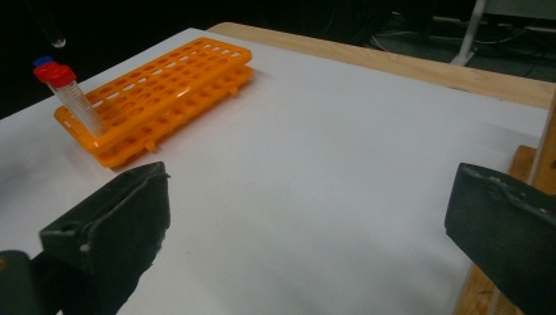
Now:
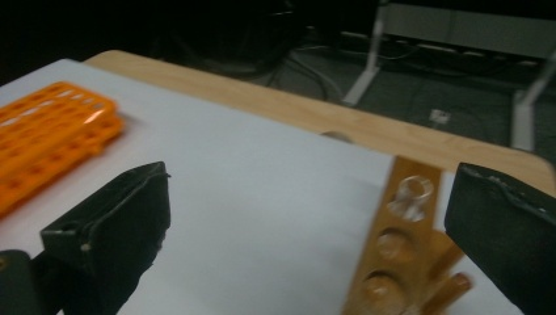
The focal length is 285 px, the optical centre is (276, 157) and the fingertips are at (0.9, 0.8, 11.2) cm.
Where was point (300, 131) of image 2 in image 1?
[422, 83]
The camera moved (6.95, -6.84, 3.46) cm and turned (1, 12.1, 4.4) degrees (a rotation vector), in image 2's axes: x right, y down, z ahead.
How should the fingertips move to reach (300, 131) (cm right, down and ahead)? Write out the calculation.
Match in image 1: (422, 83)
Lens distortion: small
Corrected for the turn = (422, 83) rotated by (-1, -12.1, -4.4) degrees = (347, 86)
Parallax in x = 347 - 300 = 47 px
Pixels from centre = 347 - 276 = 71 px
Depth = (focal length * move right - pixels from centre * move ahead) / parallax = (285 * 6.95 - 71 * 3.46) / 47 = (1980.75 - 245.66) / 47 = 1735.09 / 47 = 36.9 cm
Right of the camera = (x - centre x) * depth / focal length = (300 - 276) * 36.9 / 285 = 3.1 cm
Down from the camera = (y - centre y) * depth / focal length = (131 - 157) * 36.9 / 285 = -3.4 cm
From the fingertips = (right, down, depth) - fingertips = (3.1, -3.4, 36.9) - (0.9, 0.8, 11.2) = (2.2, -4.2, 25.7) cm
Between the fingers? no
